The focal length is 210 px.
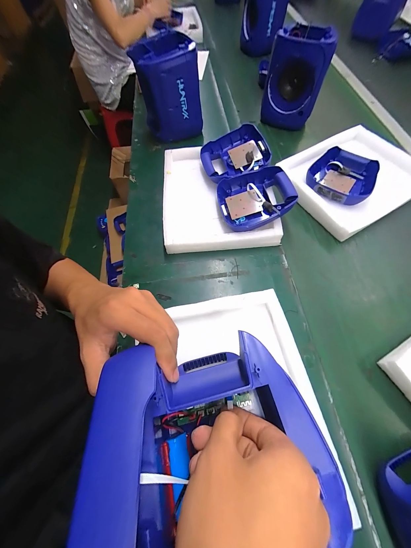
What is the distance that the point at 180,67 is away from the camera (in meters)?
0.569

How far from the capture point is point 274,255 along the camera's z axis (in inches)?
20.27

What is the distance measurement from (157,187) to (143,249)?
226mm

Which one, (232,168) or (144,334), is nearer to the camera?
(144,334)

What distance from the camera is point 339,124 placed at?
2.433 ft

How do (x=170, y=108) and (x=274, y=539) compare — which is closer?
(x=274, y=539)

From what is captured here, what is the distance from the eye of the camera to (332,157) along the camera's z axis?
608 millimetres

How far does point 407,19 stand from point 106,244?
221.5 centimetres

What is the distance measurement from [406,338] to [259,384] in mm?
439

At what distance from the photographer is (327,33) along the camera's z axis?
1.874 ft

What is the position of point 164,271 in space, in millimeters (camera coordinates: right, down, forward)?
(-99, -7, 501)

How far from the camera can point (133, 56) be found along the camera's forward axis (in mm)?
597

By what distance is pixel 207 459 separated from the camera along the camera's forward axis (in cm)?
13.3

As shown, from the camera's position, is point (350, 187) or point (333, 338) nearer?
point (333, 338)

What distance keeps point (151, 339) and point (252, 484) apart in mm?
122

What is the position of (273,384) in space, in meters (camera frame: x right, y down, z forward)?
(0.063, 0.103, 0.191)

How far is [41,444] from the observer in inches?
9.26

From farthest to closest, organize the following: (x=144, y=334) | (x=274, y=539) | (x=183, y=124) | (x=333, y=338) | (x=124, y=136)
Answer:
(x=124, y=136), (x=183, y=124), (x=333, y=338), (x=144, y=334), (x=274, y=539)

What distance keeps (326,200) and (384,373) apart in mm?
429

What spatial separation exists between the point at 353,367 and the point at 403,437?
5.00 inches

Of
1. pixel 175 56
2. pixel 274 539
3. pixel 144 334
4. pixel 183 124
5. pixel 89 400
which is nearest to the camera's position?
pixel 274 539

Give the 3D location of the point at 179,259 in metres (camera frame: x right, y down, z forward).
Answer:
(-0.064, -0.036, 0.517)

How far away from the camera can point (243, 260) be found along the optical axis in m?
0.510
